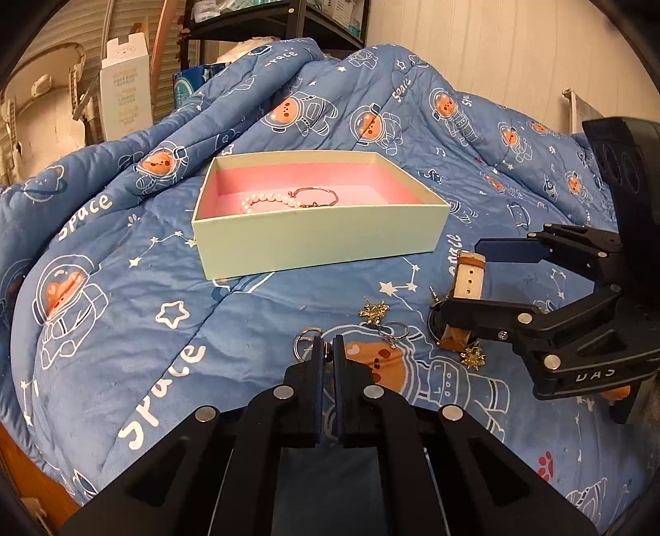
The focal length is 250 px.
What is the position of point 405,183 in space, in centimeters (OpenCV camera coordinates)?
(8.0, -9.9, 24.4)

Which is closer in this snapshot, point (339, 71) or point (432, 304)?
point (432, 304)

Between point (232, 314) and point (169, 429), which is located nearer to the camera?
point (169, 429)

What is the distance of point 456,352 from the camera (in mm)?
143

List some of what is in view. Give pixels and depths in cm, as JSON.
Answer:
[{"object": "blue quilted space-print bedspread", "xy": [123, 330], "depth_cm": 11.7}]

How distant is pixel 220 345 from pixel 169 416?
0.052 m

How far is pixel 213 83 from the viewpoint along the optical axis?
0.328m

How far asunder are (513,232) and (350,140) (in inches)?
11.28

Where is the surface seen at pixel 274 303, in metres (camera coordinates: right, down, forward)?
(-0.035, 0.017, 0.159)

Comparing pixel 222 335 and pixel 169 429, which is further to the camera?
pixel 222 335

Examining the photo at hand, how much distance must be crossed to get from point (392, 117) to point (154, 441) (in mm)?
500

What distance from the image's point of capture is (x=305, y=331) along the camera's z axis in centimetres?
14.6

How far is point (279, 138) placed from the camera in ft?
1.071

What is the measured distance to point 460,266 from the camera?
0.134 meters

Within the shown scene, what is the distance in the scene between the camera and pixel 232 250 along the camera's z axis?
0.158 m

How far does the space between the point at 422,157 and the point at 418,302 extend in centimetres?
35.1

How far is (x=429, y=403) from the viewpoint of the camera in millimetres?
114

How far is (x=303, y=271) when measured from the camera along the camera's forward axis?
0.601 ft
